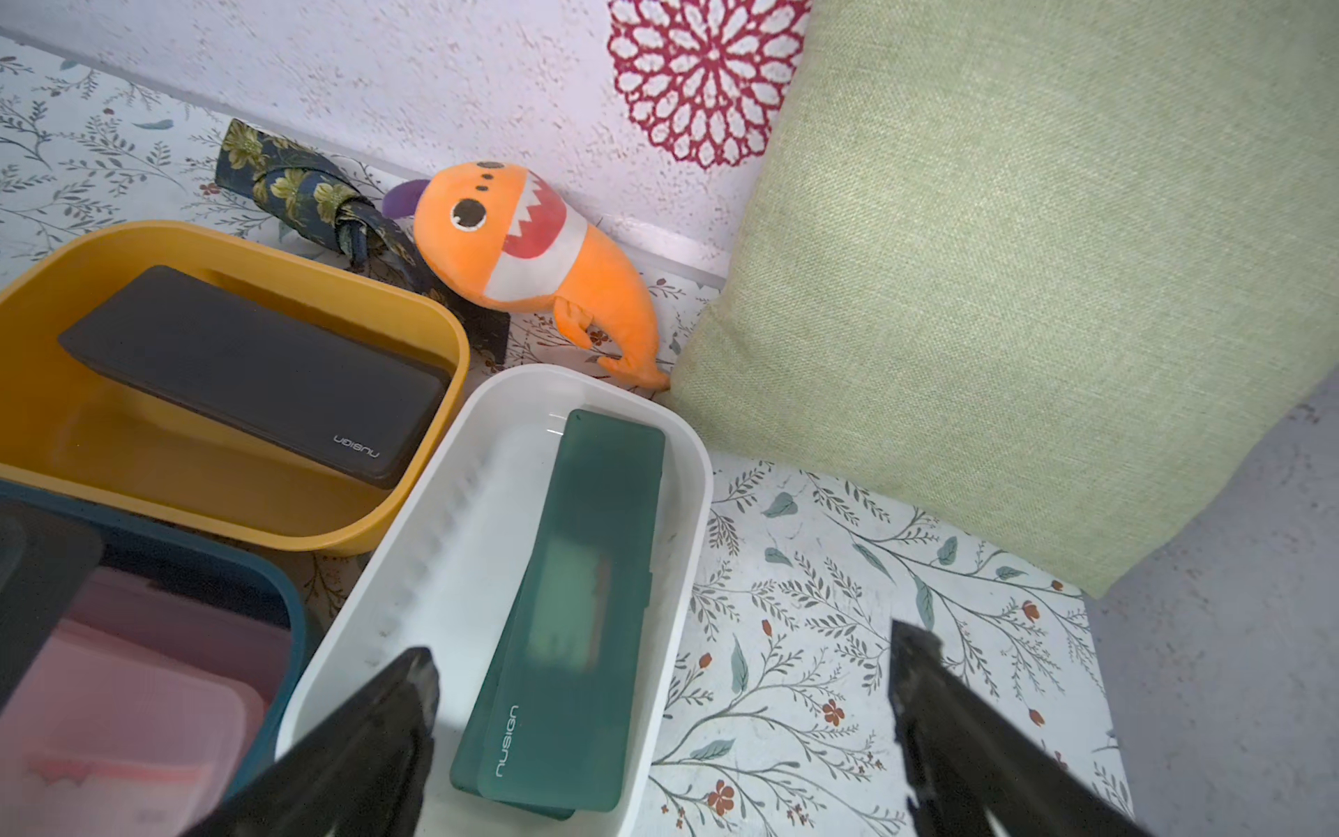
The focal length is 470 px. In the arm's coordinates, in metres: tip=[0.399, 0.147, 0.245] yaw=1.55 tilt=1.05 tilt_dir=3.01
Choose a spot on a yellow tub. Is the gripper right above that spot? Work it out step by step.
Yellow tub: at (216, 500)
Going straight down, the gripper lands at: (597, 712)
Gap right in the image ≈ -0.242 m
Gap up in the image ≈ 0.102 m
Image right, in the arm's axes = (cos(yaw), sin(yaw)) = (cos(1.55), sin(1.55)) = (0.021, 1.000)
Image up, in the arm's axes = (-sin(yaw), cos(yaw)) = (-1.000, 0.021)
Move = gap right · image right + gap up · image up = -0.242 · (0.021, 1.000) + 0.102 · (-1.000, 0.021) = (-0.107, -0.240) m
Target = tip + move = (0.399, 0.147) + (-0.107, -0.240) = (0.292, -0.093) m
Distance to move = √((-0.107)² + (-0.240)²) = 0.263 m
Lined up (within 0.02 m)? 0.263 ≥ 0.02, so no
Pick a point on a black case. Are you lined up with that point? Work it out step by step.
Black case: at (245, 377)
Going straight down, the gripper lands at: (597, 712)
Gap right in the image ≈ -0.224 m
Gap up in the image ≈ 0.154 m
Image right, in the arm's axes = (cos(yaw), sin(yaw)) = (cos(1.55), sin(1.55)) = (0.021, 1.000)
Image up, in the arm's axes = (-sin(yaw), cos(yaw)) = (-1.000, 0.021)
Move = gap right · image right + gap up · image up = -0.224 · (0.021, 1.000) + 0.154 · (-1.000, 0.021) = (-0.159, -0.221) m
Target = tip + move = (0.399, 0.147) + (-0.159, -0.221) = (0.240, -0.074) m
Distance to move = √((-0.159)² + (-0.221)²) = 0.272 m
Lined up (within 0.02 m)? 0.272 ≥ 0.02, so no
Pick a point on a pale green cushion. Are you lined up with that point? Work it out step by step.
Pale green cushion: at (1014, 289)
Going straight down, the gripper lands at: (597, 712)
Gap right in the image ≈ 0.204 m
Gap up in the image ≈ 0.188 m
Image right, in the arm's axes = (cos(yaw), sin(yaw)) = (cos(1.55), sin(1.55)) = (0.021, 1.000)
Image up, in the arm's axes = (-sin(yaw), cos(yaw)) = (-1.000, 0.021)
Move = gap right · image right + gap up · image up = 0.204 · (0.021, 1.000) + 0.188 · (-1.000, 0.021) = (-0.184, 0.208) m
Target = tip + move = (0.399, 0.147) + (-0.184, 0.208) = (0.215, 0.355) m
Distance to move = √((-0.184)² + 0.208²) = 0.278 m
Lined up (within 0.02 m)? 0.278 ≥ 0.02, so no
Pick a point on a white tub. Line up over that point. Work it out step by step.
White tub: at (450, 550)
Going straight down, the gripper lands at: (597, 712)
Gap right in the image ≈ -0.100 m
Gap up in the image ≈ 0.085 m
Image right, in the arm's axes = (cos(yaw), sin(yaw)) = (cos(1.55), sin(1.55)) = (0.021, 1.000)
Image up, in the arm's axes = (-sin(yaw), cos(yaw)) = (-1.000, 0.021)
Move = gap right · image right + gap up · image up = -0.100 · (0.021, 1.000) + 0.085 · (-1.000, 0.021) = (-0.087, -0.098) m
Target = tip + move = (0.399, 0.147) + (-0.087, -0.098) = (0.312, 0.049) m
Distance to move = √((-0.087)² + (-0.098)²) = 0.131 m
Lined up to begin with (within 0.02 m)? 0.131 ≥ 0.02, so no
